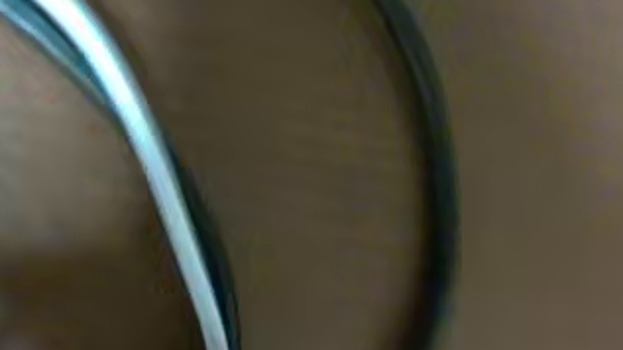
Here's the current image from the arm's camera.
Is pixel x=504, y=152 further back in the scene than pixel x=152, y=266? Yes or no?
Yes.

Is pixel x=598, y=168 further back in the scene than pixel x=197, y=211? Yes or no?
Yes.

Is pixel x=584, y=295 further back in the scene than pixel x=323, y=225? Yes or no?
Yes.

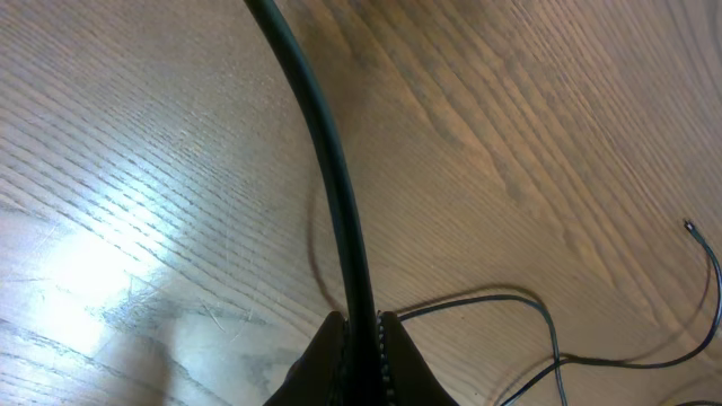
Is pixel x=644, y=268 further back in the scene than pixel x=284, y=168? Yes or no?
Yes.

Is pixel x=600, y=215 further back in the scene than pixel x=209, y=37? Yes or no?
Yes.

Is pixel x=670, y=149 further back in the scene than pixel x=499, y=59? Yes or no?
Yes.

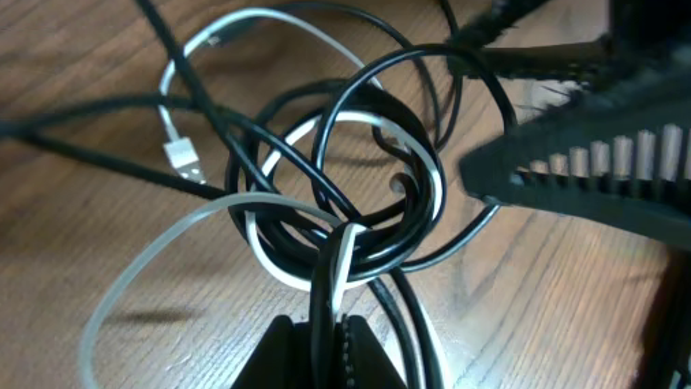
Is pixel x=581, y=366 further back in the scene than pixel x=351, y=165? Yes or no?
Yes.

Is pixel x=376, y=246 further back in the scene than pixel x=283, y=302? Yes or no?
No.

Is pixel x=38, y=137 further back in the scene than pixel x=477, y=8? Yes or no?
No.

